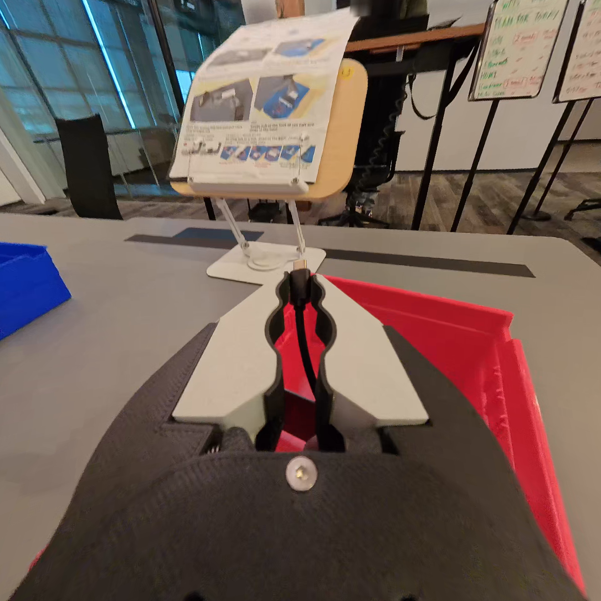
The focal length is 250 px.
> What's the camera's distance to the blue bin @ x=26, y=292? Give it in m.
0.414 metres
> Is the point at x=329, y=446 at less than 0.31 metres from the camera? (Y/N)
Y
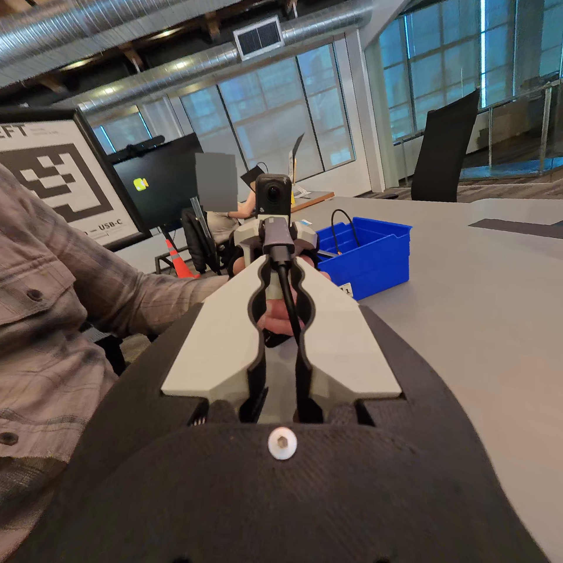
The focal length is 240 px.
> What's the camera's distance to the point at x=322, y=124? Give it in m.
4.784 metres
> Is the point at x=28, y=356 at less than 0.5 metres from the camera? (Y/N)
Y
